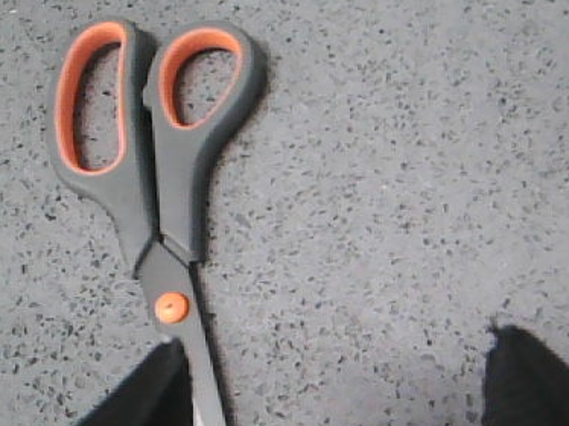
forward gap from the fingertips along the gripper's axis to the scissors (m): 0.14
the scissors lateral side relative to the gripper: left
